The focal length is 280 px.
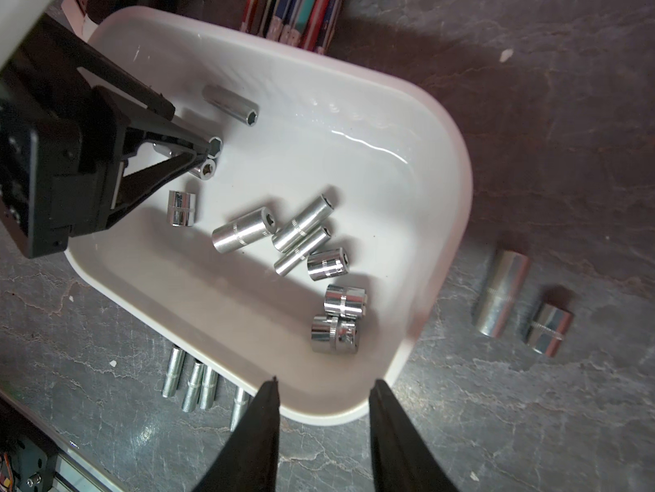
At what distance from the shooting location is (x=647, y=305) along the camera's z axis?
15.6cm

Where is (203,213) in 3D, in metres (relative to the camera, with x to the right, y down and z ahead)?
(-0.104, -0.026, 0.230)

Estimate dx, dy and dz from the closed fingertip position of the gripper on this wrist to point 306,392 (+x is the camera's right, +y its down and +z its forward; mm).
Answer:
(-10, 29, 64)

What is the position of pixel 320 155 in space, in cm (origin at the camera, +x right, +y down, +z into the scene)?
(-0.5, -6.1, 19.8)

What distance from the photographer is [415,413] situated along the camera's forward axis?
7.71 inches

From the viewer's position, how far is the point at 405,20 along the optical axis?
0.584 ft

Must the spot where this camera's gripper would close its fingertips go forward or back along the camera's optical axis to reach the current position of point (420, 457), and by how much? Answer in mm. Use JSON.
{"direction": "back", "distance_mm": 32}

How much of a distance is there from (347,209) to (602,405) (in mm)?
185

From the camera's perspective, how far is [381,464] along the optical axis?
0.249 feet

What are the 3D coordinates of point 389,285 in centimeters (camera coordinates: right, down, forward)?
(4.3, 2.5, 19.3)

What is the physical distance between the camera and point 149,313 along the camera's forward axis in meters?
0.18

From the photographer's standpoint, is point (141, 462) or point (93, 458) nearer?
point (141, 462)

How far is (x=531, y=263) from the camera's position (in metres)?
0.17

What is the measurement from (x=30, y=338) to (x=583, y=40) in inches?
21.93

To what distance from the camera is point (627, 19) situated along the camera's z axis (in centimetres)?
14.9

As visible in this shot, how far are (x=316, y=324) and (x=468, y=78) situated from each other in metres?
0.18

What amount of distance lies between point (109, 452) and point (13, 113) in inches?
13.26

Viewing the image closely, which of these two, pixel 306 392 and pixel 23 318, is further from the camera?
pixel 23 318

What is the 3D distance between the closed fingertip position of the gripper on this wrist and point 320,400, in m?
0.07

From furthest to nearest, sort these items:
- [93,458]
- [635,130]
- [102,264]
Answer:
1. [93,458]
2. [102,264]
3. [635,130]

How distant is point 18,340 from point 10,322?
24 millimetres

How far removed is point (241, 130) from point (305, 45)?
0.08 m

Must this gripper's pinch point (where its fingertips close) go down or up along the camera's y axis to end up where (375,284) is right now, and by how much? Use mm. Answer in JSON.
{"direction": "up", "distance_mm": 24}

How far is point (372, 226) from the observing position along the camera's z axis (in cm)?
19.3

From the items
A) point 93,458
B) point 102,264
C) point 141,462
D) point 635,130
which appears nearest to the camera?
point 635,130

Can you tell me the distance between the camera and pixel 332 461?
21.8 centimetres

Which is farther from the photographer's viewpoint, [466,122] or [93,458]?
[93,458]
